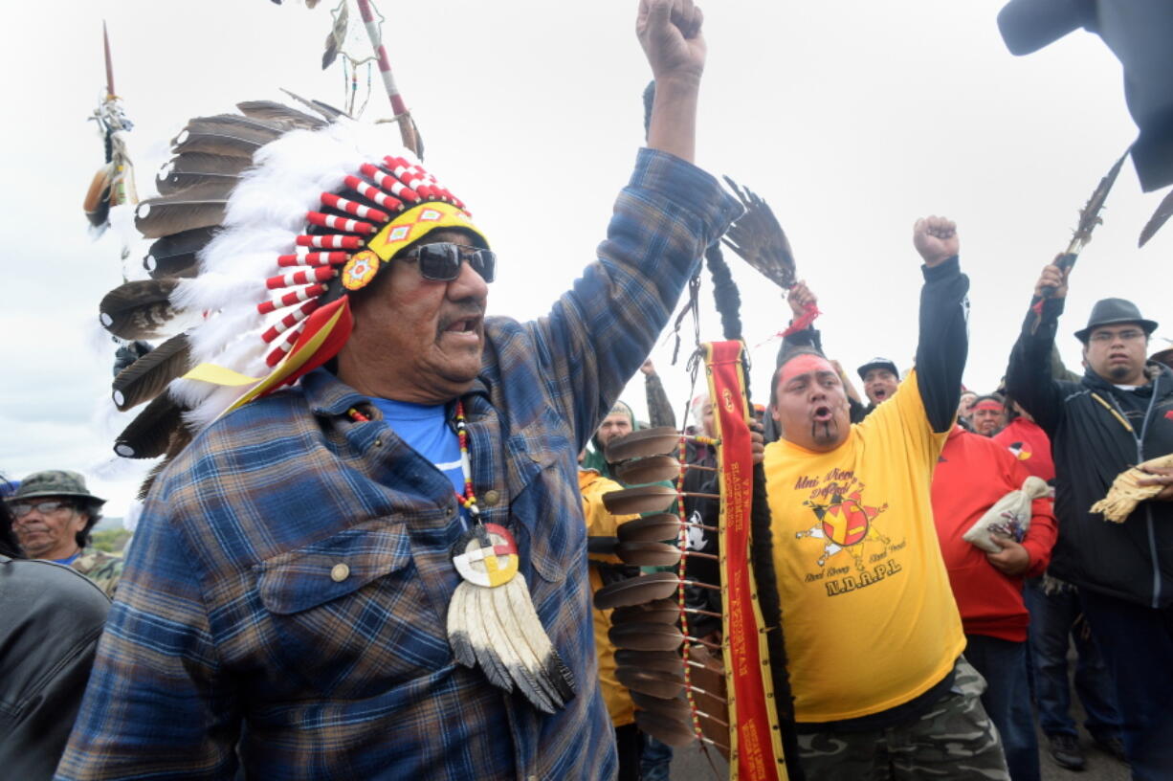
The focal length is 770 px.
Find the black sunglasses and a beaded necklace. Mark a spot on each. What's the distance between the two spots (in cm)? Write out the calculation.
Black sunglasses: pixel (452, 259), depth ≈ 110.2 cm
Beaded necklace: pixel (497, 604), depth ≈ 96.7 cm
Gap in the image plane ≈ 46.5 cm
Depth gap = 110.2 - 96.7 = 13.5 cm
Total distance = √(gap in the image plane² + depth gap²) = √(46.5² + 13.5²) = 48.4 cm
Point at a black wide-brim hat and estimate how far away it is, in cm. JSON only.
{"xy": [1115, 317], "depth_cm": 235.7}
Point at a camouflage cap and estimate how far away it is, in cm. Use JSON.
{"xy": [55, 485], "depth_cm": 239.9}
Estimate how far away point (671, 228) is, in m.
1.19
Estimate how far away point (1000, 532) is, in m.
2.16
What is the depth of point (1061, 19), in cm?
69.2
